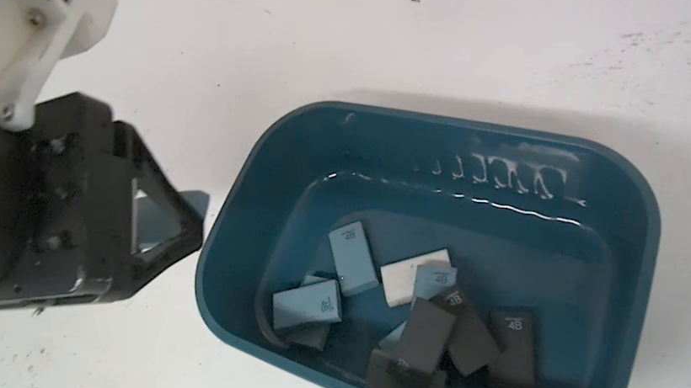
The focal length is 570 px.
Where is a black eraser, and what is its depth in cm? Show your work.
Pixel: (430, 322)
Edges: (407, 370), (439, 307)
Apparent size = √((439 - 407)² + (370 - 307)²) = 71 px
Actual size ≈ 3.7 cm
Distance = focal length × actual size / apparent size = 570 × 3.7 / 71 = 29.7 cm
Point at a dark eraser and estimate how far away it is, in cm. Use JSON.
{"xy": [474, 350], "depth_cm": 31.9}
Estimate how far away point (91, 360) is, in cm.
43.8
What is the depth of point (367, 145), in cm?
39.9
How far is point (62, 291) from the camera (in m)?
0.19
